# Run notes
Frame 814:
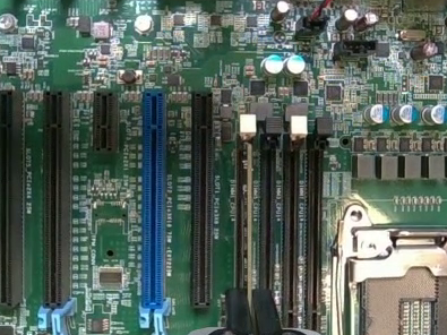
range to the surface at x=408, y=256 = 199 mm.
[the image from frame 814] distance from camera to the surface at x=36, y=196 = 193 mm.
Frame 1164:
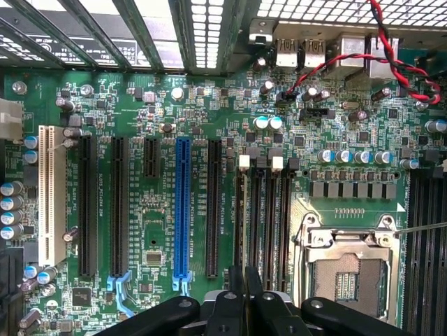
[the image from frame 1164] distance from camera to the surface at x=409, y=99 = 194 mm.
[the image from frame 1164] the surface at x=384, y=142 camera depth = 194 mm.
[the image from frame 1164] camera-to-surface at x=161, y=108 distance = 183 mm.
